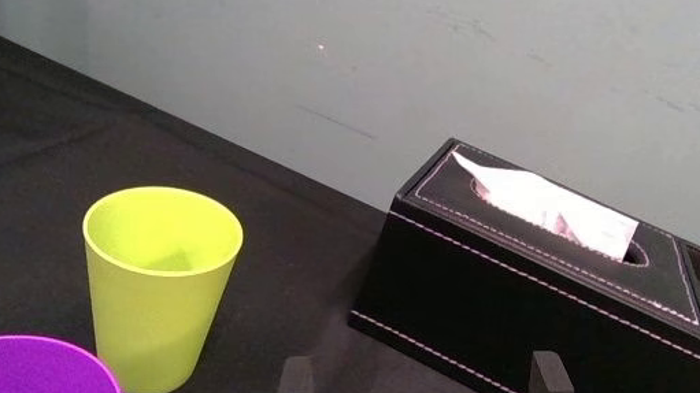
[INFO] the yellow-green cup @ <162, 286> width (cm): 5.7
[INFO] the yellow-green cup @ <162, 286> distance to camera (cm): 20.6
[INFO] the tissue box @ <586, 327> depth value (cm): 27.8
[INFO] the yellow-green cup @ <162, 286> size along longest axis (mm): 95
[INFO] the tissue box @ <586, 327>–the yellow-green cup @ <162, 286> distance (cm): 20.5
